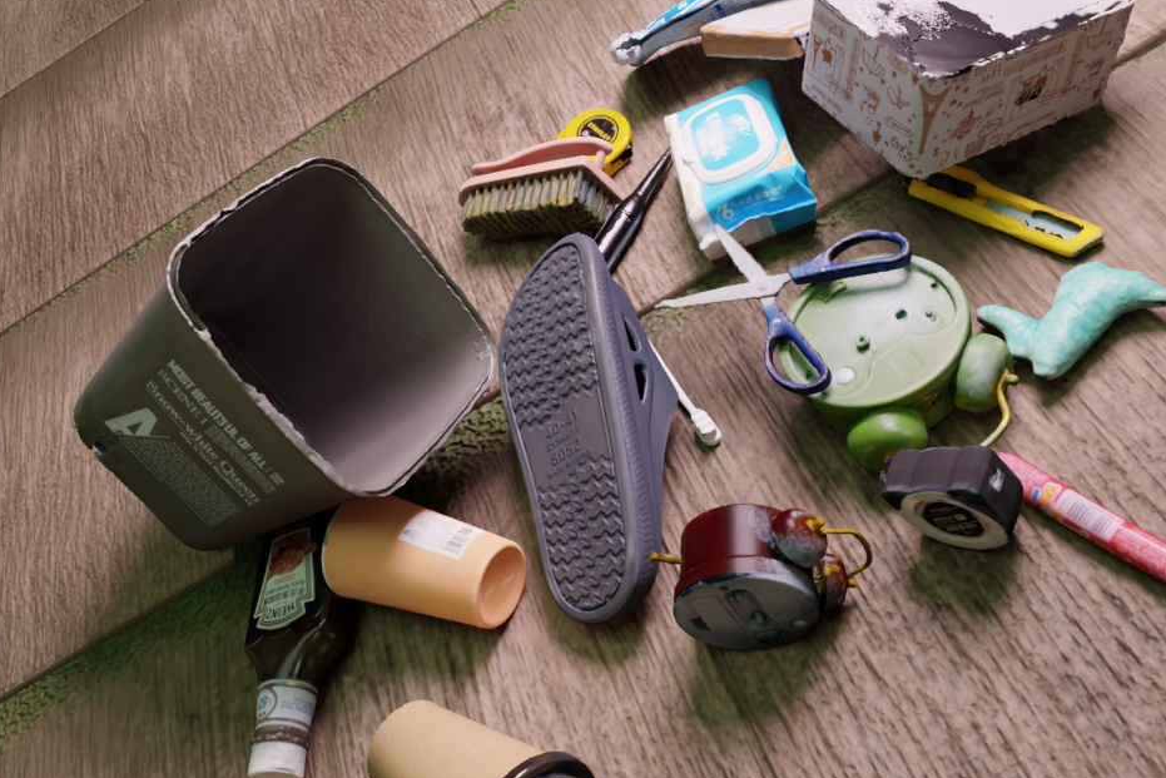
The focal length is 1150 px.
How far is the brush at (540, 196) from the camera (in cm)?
94.0
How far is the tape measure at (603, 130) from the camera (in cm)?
96.4
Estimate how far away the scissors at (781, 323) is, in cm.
73.2
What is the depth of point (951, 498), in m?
0.625
